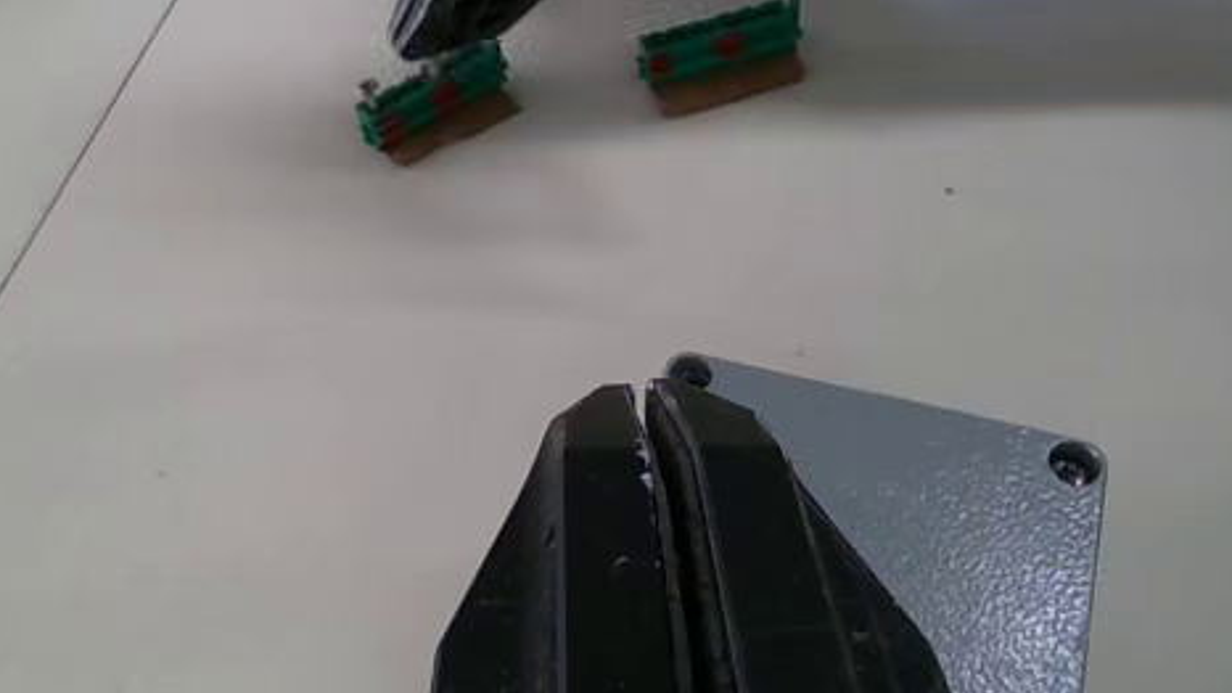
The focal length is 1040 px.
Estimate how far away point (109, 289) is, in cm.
29.8
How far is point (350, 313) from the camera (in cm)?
27.8
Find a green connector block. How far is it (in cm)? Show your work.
Position in the image: (688, 51)
Edges: (641, 67), (801, 19)
Apparent size = sqrt((801 - 641)**2 + (67 - 19)**2) = 167 px
Actual size ~ 4.8 cm
Distance = focal length * actual size / apparent size = 1040 * 4.8 / 167 = 29.9 cm
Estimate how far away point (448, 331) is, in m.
0.269
